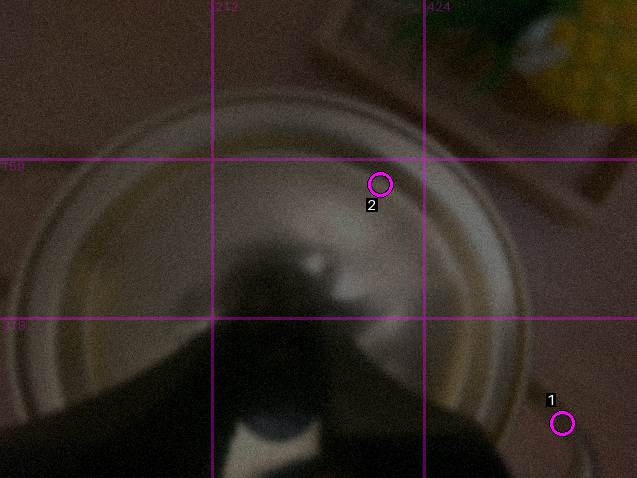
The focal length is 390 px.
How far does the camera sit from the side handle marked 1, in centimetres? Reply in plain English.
About 21.6 cm from the camera.
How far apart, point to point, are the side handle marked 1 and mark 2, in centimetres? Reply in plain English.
About 18.5 cm, straight-line.
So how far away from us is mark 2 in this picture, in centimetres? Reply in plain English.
Approximately 13.8 cm.
